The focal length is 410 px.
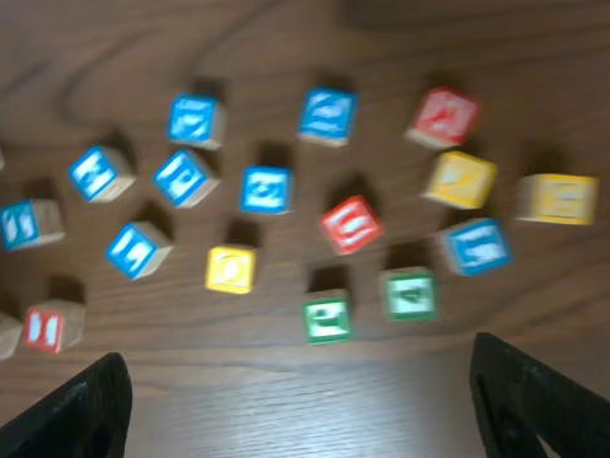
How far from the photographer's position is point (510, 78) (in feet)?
0.974

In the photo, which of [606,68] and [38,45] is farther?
[38,45]

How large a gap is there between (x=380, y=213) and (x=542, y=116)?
0.131 meters

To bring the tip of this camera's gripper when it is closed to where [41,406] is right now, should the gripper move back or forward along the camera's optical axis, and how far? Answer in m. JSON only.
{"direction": "back", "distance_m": 0.026}

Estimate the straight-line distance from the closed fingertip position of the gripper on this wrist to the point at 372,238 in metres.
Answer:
0.223

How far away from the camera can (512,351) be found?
83 mm

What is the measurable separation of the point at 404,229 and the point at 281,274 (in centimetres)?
9.8

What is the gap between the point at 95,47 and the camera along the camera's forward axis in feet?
1.061

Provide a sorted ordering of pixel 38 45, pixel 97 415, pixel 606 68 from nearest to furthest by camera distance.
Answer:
pixel 97 415
pixel 606 68
pixel 38 45

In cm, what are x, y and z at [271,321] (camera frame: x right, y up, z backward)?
(-2.6, -7.1, -31.9)

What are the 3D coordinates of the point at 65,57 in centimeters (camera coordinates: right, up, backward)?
(-19.6, 14.0, -32.6)

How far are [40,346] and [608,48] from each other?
46.5 cm

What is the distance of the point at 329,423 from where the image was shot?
31.8 cm

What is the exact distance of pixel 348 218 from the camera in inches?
11.04

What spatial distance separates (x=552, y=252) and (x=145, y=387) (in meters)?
0.327

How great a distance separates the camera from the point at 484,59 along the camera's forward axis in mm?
298

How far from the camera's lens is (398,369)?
1.023 ft

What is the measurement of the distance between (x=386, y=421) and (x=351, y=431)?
0.028 m

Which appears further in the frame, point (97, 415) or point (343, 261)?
point (343, 261)

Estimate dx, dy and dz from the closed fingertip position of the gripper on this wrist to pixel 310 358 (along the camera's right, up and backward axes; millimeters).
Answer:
(9, -65, -222)

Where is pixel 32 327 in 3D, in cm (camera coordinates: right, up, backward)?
(-20.9, -7.6, -30.5)

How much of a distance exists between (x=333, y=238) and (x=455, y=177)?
3.50 inches

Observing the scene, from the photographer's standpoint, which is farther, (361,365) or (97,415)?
(361,365)

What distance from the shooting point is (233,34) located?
31.3cm

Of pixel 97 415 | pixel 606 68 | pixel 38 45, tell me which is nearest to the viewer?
pixel 97 415

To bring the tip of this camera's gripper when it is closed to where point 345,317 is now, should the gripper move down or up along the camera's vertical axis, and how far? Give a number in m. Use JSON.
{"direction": "down", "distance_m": 0.026}

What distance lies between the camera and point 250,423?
0.324 metres
